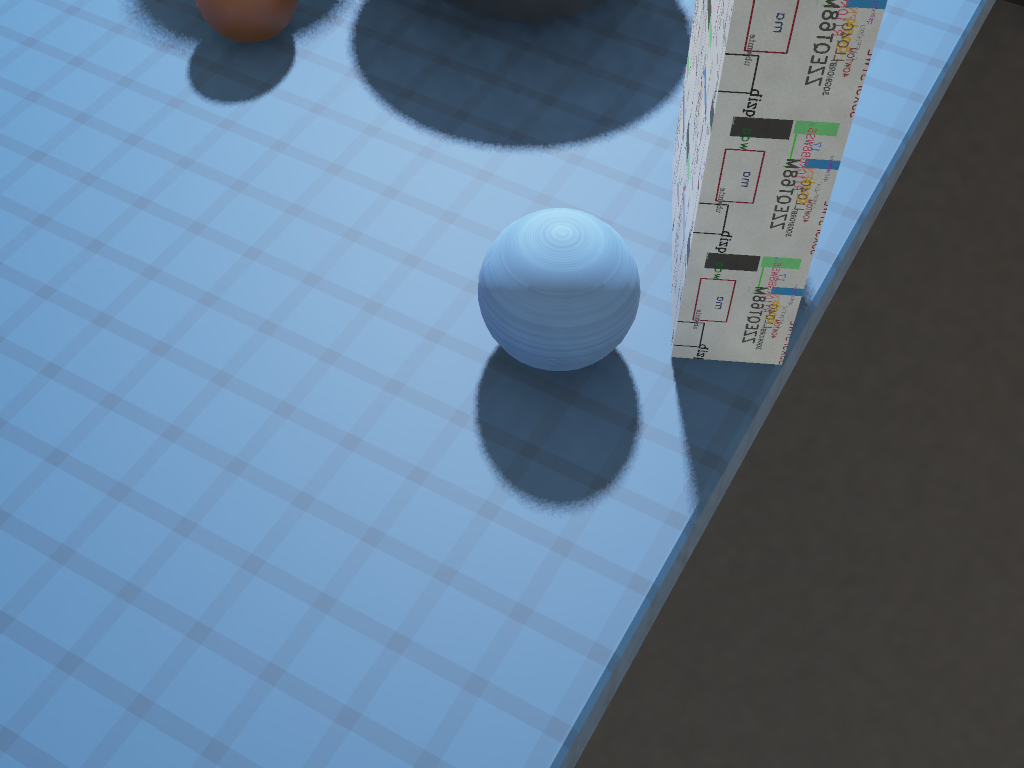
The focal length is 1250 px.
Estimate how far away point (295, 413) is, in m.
0.408
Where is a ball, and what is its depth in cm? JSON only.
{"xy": [559, 289], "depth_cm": 38.1}
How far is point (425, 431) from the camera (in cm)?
40.5
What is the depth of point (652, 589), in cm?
37.1
